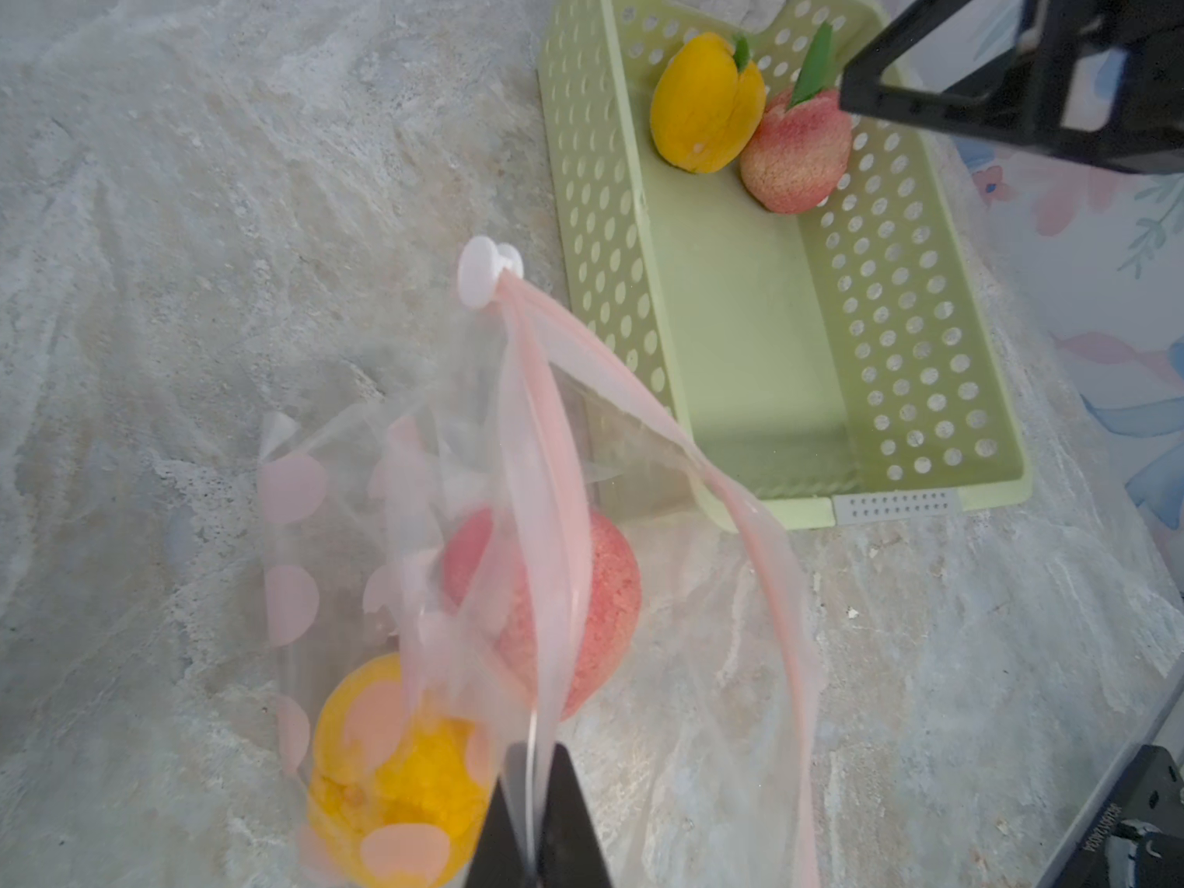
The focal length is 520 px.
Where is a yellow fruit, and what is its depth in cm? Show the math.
Pixel: (707, 95)
Edge pixels: (660, 77), (756, 128)
Apparent span = √((756 - 660)² + (128 - 77)²) = 109 px
Physical span ≈ 6.3 cm
Depth = focal length · physical span / apparent span = 520 · 6.3 / 109 = 30.1 cm
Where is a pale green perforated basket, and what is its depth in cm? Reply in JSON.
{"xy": [801, 331], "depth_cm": 34.8}
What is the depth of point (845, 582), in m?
0.31
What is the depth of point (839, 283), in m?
0.35
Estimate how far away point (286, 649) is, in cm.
19.6
